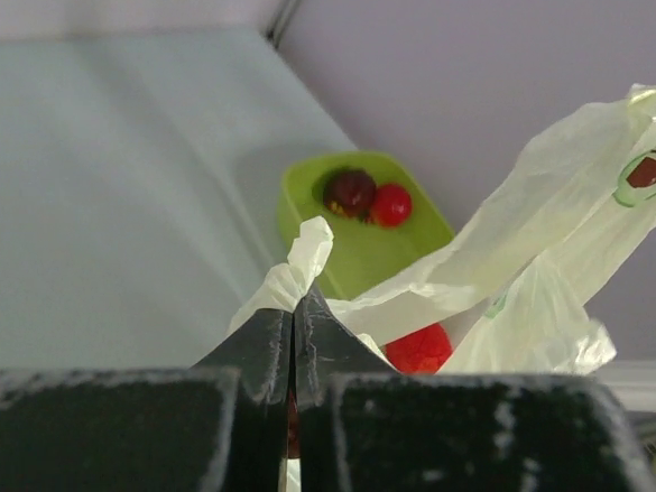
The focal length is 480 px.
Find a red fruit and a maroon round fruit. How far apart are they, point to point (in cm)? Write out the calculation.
Red fruit: pixel (390, 209), depth ~ 78.3 cm
Maroon round fruit: pixel (351, 186), depth ~ 76.3 cm
Offset across the image ~ 7.4 cm
Depth offset = 78.3 - 76.3 = 2.0 cm
Straight-line distance = sqrt(offset across the image**2 + depth offset**2) = sqrt(7.4**2 + 2.0**2) = 7.7 cm
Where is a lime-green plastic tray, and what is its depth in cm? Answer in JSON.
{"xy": [375, 251], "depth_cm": 78.7}
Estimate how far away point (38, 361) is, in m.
0.482
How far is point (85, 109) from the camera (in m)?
0.683
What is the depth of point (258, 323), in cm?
10.1
